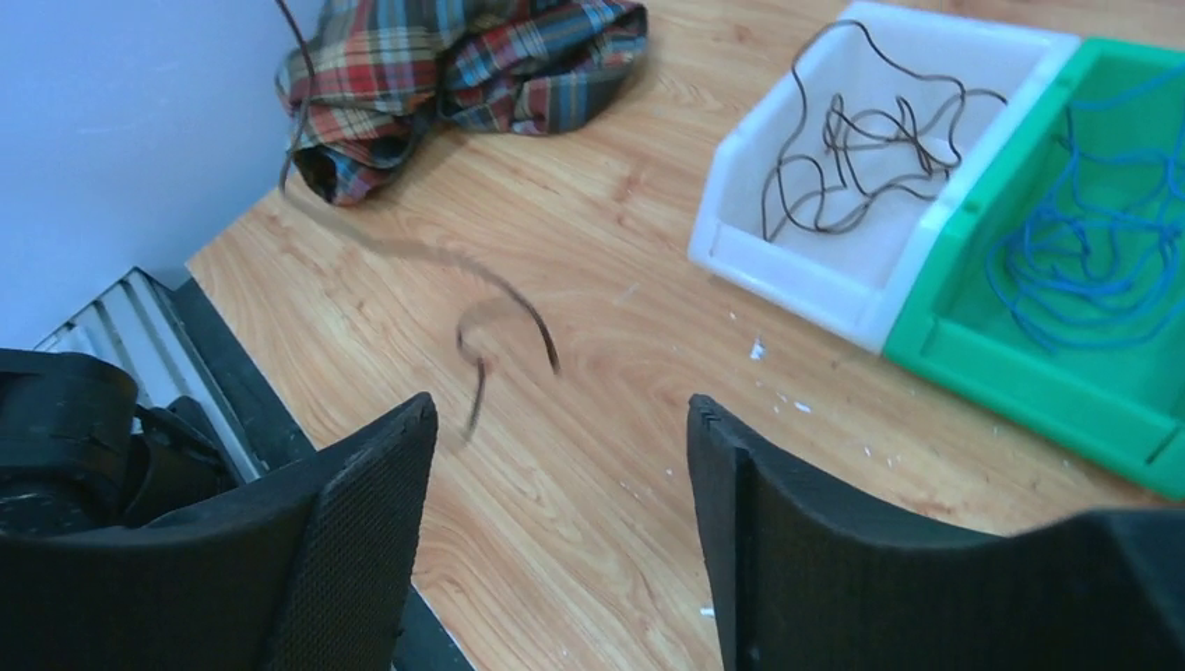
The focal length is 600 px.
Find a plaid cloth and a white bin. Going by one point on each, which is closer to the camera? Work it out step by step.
Plaid cloth: at (503, 66), depth: about 48.3 cm
White bin: at (837, 278), depth: about 30.3 cm
Compare the depths: 30.3 < 48.3
Closer to the camera: white bin
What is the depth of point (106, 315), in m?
0.553
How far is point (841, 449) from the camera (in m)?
0.303
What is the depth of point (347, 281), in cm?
48.0
